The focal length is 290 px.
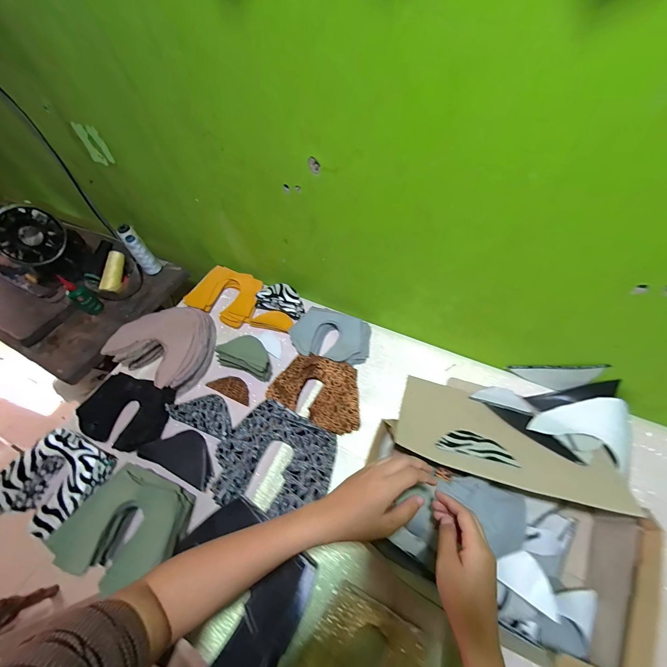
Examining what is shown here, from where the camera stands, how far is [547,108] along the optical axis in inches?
11.26

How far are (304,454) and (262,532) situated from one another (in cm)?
19.4

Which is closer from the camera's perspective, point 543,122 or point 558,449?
point 543,122

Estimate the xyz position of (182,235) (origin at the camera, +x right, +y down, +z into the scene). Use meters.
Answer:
(-0.393, -0.255, 0.768)

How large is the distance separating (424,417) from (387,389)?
4.25 inches

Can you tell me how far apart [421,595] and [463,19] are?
65.4cm

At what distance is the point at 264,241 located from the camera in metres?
0.650

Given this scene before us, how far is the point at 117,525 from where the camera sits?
1.528ft

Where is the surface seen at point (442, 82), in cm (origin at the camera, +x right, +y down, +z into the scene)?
(11.3, -26.1, 30.6)

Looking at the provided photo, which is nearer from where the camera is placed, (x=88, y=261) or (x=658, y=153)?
(x=658, y=153)

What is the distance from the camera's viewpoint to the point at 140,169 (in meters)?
0.693

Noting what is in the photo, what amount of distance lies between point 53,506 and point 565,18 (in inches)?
34.05

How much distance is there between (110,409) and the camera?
0.592 meters

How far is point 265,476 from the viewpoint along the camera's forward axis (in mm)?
527

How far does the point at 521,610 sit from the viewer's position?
37.3 centimetres

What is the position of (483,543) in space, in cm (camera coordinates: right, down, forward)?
(15.6, 21.8, 30.6)

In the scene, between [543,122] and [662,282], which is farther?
[662,282]

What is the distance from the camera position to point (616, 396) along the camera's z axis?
495 millimetres

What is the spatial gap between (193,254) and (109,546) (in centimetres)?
63.1

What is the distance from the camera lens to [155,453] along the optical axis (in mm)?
539

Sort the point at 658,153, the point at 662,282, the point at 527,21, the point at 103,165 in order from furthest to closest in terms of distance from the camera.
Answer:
the point at 103,165, the point at 662,282, the point at 658,153, the point at 527,21

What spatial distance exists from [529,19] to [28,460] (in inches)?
34.41

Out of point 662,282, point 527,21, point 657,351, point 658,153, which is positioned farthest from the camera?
point 657,351
